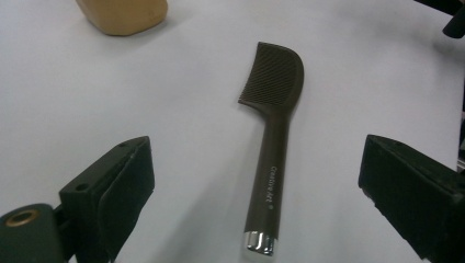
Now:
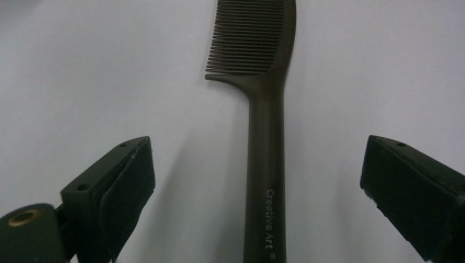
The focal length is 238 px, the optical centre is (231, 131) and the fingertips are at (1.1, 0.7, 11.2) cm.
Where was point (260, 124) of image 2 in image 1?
[271, 134]
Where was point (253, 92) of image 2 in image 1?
[269, 115]
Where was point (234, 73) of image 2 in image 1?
[257, 102]
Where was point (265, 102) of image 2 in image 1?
[276, 121]
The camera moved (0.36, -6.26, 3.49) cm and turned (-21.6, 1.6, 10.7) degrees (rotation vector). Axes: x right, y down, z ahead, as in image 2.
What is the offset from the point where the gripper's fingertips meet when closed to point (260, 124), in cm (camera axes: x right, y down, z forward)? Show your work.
In image 1: (271, 134)
Lens distortion: small
Without the rotation = (271, 134) rotated by (21.6, -1.6, -10.7) degrees = (258, 33)
Shift in y = 33 − 124 = -91 px
Pixels from centre = 33 − 131 = -98 px
Depth = (focal length × move down − pixels from centre × move ahead) / shift = (238 × (-6.26) − (-98) × 3.49) / (-91) = (-1489.88 − (-342.02)) / (-91) = -1147.86 / (-91) = 12.6 cm
Right of the camera = (x − centre x) × depth / focal length = (260 − 231) × 12.6 / 238 = 1.5 cm
Down from the camera = (y − centre y) × depth / focal length = (124 − 131) × 12.6 / 238 = -0.4 cm
Offset = (right, down, depth) − fingertips = (1.5, -0.4, 12.6) − (1.1, 0.7, 11.2) = (0.4, -1.1, 1.4) cm
Would closing now pinch that exact spot? no
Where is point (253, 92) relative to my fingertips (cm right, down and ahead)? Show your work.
In image 1: (269, 115)
Lens distortion: small
Without the rotation = (269, 115) rotated by (21.6, -1.6, -10.7) degrees = (253, 11)
Shift in y = 11 − 92 = -81 px
Pixels from centre = 11 − 131 = -120 px
Depth = (focal length × move down − pixels from centre × move ahead) / shift = (238 × (-6.26) − (-120) × 3.49) / (-81) = (-1489.88 − (-418.8)) / (-81) = -1071.08 / (-81) = 13.2 cm
Right of the camera = (x − centre x) × depth / focal length = (253 − 231) × 13.2 / 238 = 1.2 cm
Down from the camera = (y − centre y) × depth / focal length = (92 − 131) × 13.2 / 238 = -2.2 cm
Offset = (right, down, depth) − fingertips = (1.2, -2.2, 13.2) − (1.1, 0.7, 11.2) = (0.1, -2.9, 2.0) cm
Would closing now pinch that exact spot? no
